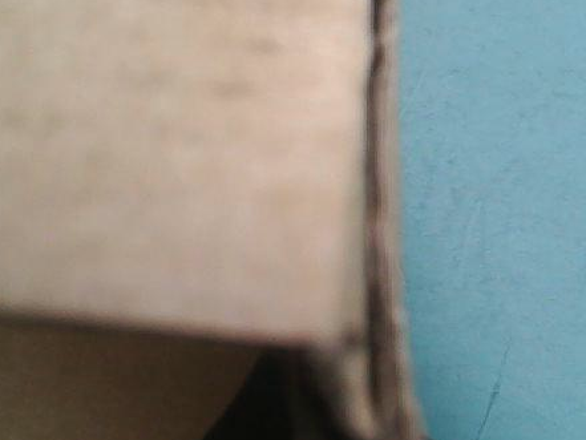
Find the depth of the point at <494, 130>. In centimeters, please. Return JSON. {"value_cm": 23.5}
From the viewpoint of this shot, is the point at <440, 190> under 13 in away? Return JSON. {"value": true}
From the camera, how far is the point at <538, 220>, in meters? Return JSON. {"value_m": 0.225}
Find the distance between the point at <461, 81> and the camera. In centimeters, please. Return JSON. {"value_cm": 24.1}
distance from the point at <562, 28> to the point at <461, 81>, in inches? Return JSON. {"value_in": 1.6}
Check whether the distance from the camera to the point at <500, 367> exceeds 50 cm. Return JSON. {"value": false}
